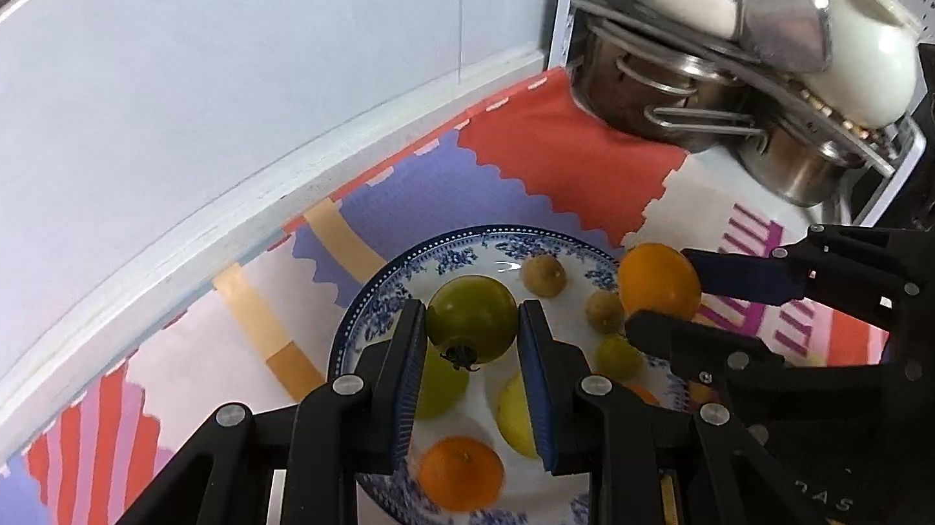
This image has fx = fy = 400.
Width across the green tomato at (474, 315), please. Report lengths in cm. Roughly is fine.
Just about 3 cm.
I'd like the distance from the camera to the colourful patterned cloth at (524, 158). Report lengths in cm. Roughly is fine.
Roughly 36 cm from the viewpoint.
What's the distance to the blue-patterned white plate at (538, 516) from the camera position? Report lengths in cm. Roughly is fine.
That's 16 cm.
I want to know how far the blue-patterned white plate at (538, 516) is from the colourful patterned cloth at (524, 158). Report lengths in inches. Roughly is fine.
They're about 11 in apart.
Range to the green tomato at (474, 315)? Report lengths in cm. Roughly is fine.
I'd estimate 11 cm.
